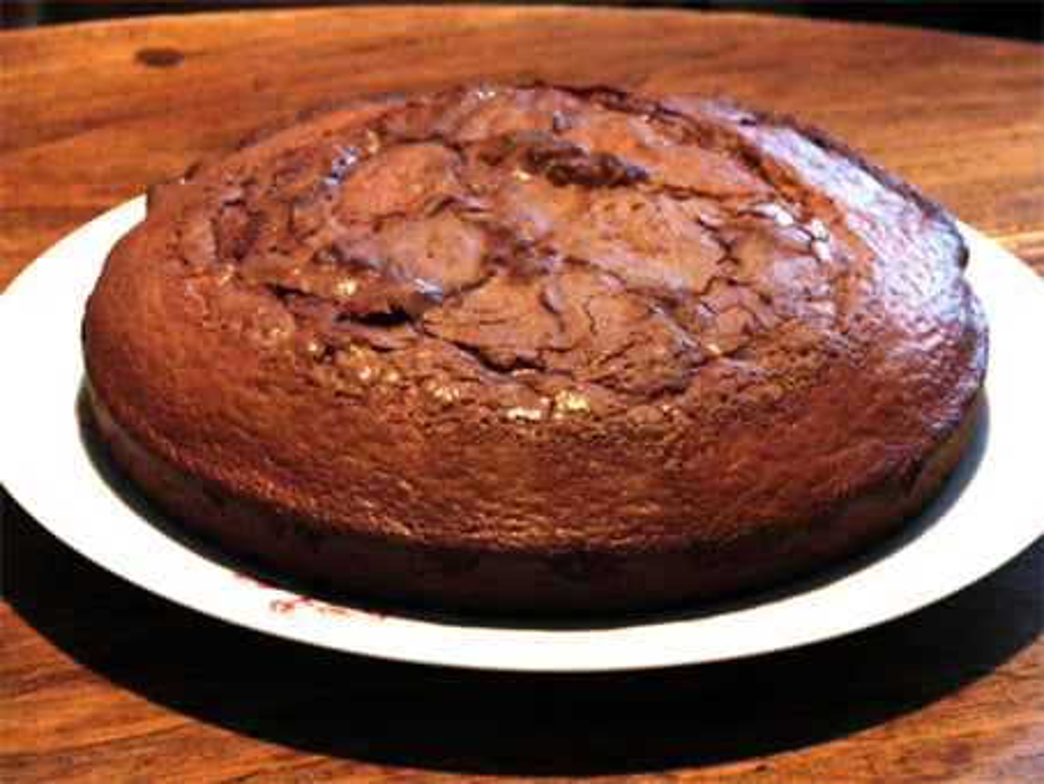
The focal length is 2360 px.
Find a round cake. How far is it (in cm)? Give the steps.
Position in the image: (540, 347)
Edge pixels: (84, 347), (982, 347)
Apparent size = 982 - 84 = 898 px
Real size: about 23.5 cm
Distance from the camera = focal length * real size / apparent size = 2360 * 23.5 / 898 = 61.8 cm
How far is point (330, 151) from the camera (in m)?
0.692
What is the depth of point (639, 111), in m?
0.725
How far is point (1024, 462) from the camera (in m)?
0.653
